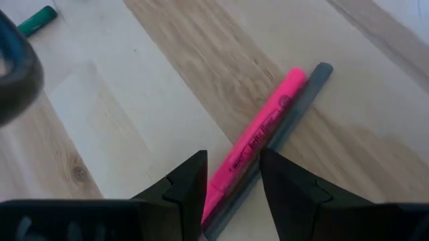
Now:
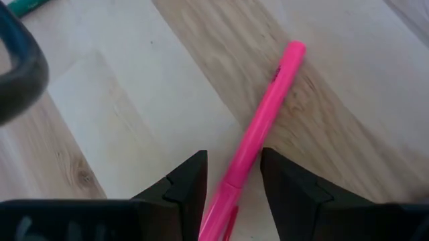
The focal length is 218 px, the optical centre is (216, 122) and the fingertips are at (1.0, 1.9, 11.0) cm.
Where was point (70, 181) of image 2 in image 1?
[66, 177]
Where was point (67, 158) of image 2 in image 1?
[64, 156]
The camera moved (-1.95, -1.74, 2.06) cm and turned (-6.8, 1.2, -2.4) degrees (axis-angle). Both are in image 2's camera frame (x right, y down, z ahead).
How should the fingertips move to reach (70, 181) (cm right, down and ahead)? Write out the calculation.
Same point in image 1: (66, 177)
Lens distortion: small
With the camera's turn undone = (66, 177) rotated by (6.8, -1.2, 2.4) degrees = (61, 144)
Parallax in y = 144 - 181 = -37 px
Pixels from centre = 144 - 122 = 22 px
Depth = (focal length · move down - pixels from centre · move ahead) / parallax = (218 · (-1.74) - 22 · 2.06) / (-37) = (-379.32 - 45.32) / (-37) = -424.64 / (-37) = 11.5 cm
Right of the camera = (x - centre x) · depth / focal length = (70 - 216) · 11.5 / 218 = -7.7 cm
Down from the camera = (y - centre y) · depth / focal length = (181 - 122) · 11.5 / 218 = 3.1 cm
Offset = (right, down, depth) - fingertips = (-7.7, 3.1, 11.5) - (1.0, 1.9, 11.0) = (-8.7, 1.2, 0.5) cm
Would the fingertips close on that exact spot? no
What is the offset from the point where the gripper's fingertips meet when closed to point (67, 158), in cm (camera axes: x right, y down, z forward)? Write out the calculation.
Same point in image 1: (64, 156)
Lens distortion: small
With the camera's turn undone = (64, 156) rotated by (6.8, -1.2, 2.4) degrees = (58, 124)
Parallax in y = 124 - 158 = -34 px
Pixels from centre = 124 - 122 = 2 px
Depth = (focal length · move down - pixels from centre · move ahead) / parallax = (218 · (-1.74) - 2 · 2.06) / (-34) = (-379.32 - 4.12) / (-34) = -383.44 / (-34) = 11.3 cm
Right of the camera = (x - centre x) · depth / focal length = (67 - 216) · 11.3 / 218 = -7.7 cm
Down from the camera = (y - centre y) · depth / focal length = (158 - 122) · 11.3 / 218 = 1.9 cm
Offset = (right, down, depth) - fingertips = (-7.7, 1.9, 11.3) - (1.0, 1.9, 11.0) = (-8.7, 0.0, 0.3) cm
Would the fingertips close on that exact spot? no
